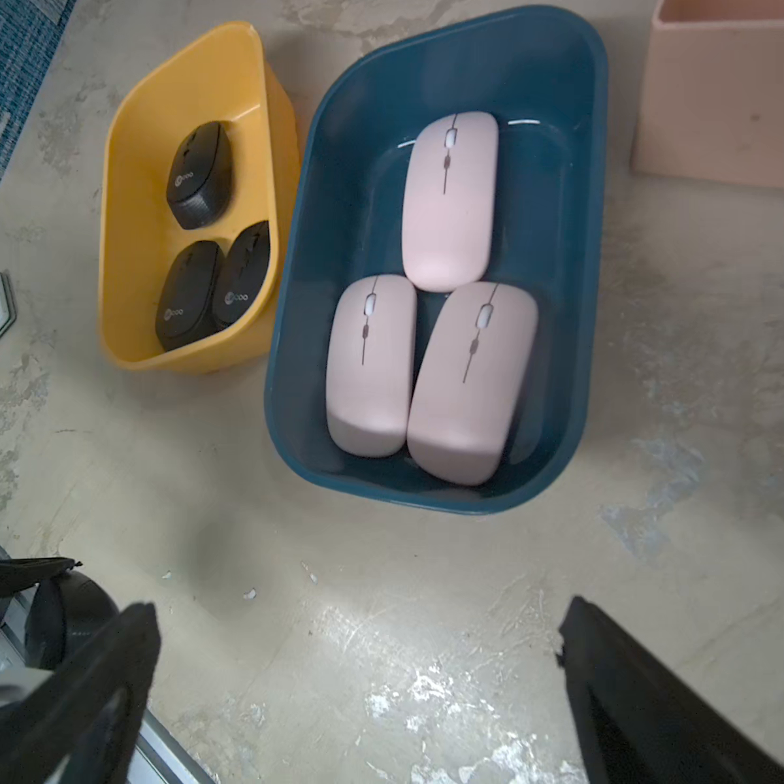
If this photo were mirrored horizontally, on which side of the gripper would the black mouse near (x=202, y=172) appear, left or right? right
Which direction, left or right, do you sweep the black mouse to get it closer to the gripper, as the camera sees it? right
